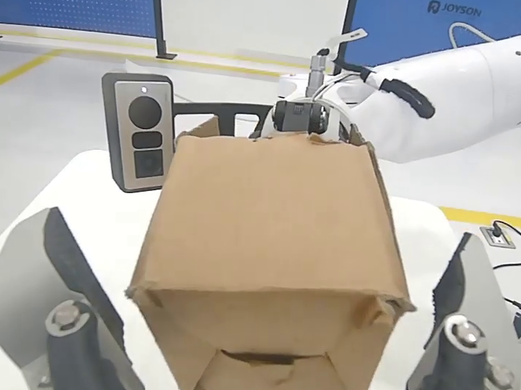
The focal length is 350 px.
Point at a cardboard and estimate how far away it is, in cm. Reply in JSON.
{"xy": [270, 291], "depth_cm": 8.7}
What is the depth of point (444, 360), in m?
0.074
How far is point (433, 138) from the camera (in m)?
0.269
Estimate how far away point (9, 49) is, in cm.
256.1
